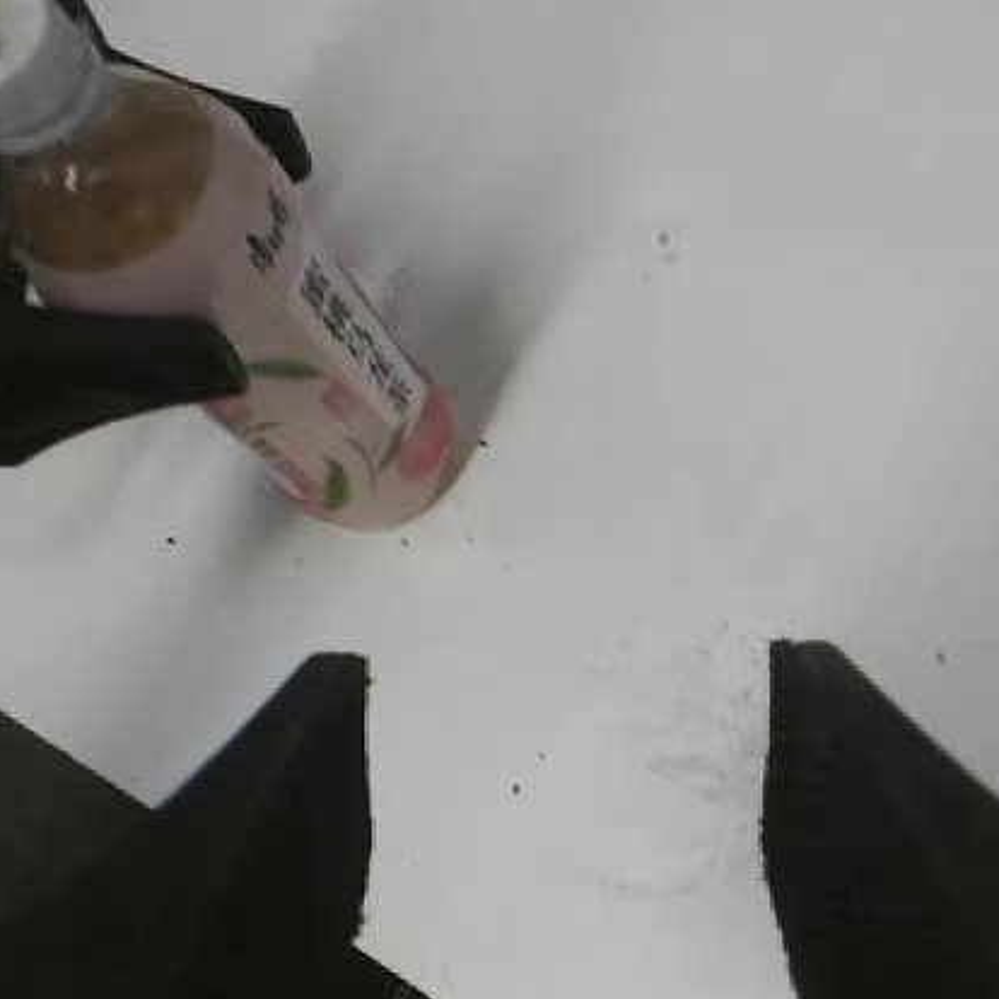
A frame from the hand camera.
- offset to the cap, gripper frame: Left 10.7 centimeters; up 5.1 centimeters; forward 15.5 centimeters
